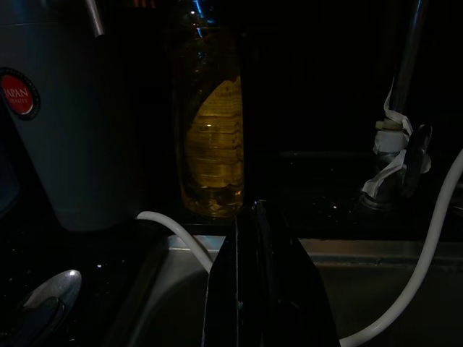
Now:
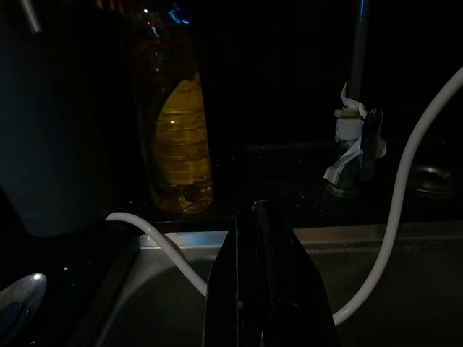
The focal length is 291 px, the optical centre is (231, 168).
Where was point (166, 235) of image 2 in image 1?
[195, 237]
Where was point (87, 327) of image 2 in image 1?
[119, 327]
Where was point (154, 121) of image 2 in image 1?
[190, 122]
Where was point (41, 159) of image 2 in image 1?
[80, 155]
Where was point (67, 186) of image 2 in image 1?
[102, 183]
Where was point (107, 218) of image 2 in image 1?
[137, 217]
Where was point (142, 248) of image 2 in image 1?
[170, 248]
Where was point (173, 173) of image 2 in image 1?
[204, 175]
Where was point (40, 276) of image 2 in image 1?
[75, 273]
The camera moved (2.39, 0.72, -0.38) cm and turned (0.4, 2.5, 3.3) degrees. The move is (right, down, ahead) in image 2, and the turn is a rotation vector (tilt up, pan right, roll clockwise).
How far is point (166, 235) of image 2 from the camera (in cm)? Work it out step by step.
Same point in image 1: (195, 237)
Lens distortion: small
Corrected for the turn = (195, 237) rotated by (-0.4, -2.5, -3.3) degrees = (186, 242)
Parallax in x = 186 - 166 = 20 px
Pixels from centre = 186 - 231 = -45 px
Depth = (focal length × move right - pixels from centre × move ahead) / parallax = (291 × 2.39 - (-45) × (-0.38)) / 20 = (695.49 - 17.1) / 20 = 678.39 / 20 = 33.9 cm
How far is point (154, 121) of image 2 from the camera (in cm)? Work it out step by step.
Same point in image 1: (190, 122)
Lens distortion: small
Corrected for the turn = (190, 122) rotated by (-0.4, -2.5, -3.3) degrees = (174, 127)
Parallax in x = 174 - 154 = 20 px
Pixels from centre = 174 - 231 = -57 px
Depth = (focal length × move right - pixels from centre × move ahead) / parallax = (291 × 2.39 - (-57) × (-0.38)) / 20 = (695.49 - 21.66) / 20 = 673.83 / 20 = 33.7 cm
